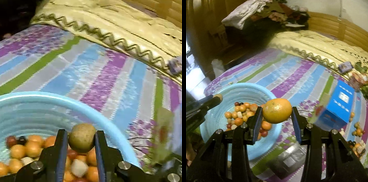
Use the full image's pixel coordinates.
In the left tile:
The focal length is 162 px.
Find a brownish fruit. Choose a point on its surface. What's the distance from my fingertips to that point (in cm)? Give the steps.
Where the fingertips would meet: pixel (82, 136), depth ≈ 13.1 cm
Brownish fruit: pixel (83, 138), depth ≈ 11.2 cm
Ahead = object depth - fingertip depth = 11.2 - 13.1 = -1.9 cm
Right of the fingertips ≈ 0.0 cm
Down from the fingertips ≈ -0.4 cm
Total distance = √(ahead² + right² + down²) = √((-1.9)² + 0.0² + (-0.4)²) = 1.9 cm
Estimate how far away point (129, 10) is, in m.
1.185
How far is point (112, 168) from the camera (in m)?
0.078
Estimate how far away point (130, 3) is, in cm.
145.8
